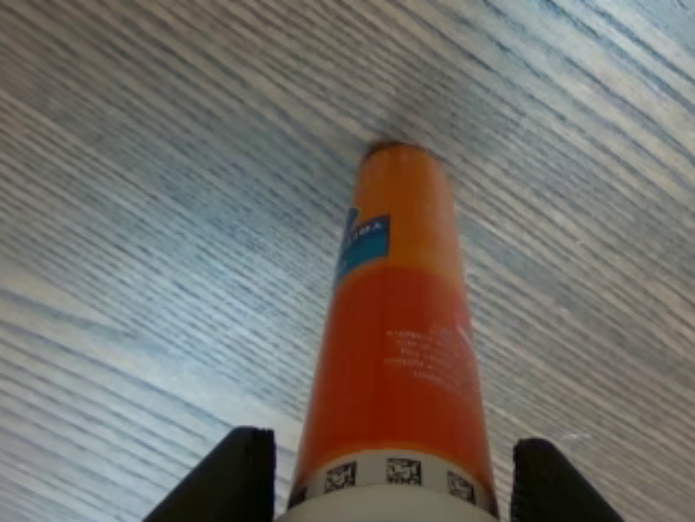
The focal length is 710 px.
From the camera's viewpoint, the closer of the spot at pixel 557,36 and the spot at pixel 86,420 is the spot at pixel 557,36.
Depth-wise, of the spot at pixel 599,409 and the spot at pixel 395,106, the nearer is the spot at pixel 395,106.
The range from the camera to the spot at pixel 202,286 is 22 centimetres.
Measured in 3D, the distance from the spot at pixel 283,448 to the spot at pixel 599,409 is 10 centimetres.
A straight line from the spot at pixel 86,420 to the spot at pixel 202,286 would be 7 centimetres long.
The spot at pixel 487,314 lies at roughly 22 centimetres from the camera.
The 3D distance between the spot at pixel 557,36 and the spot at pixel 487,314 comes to 8 centimetres.
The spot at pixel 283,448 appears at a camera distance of 24 centimetres.
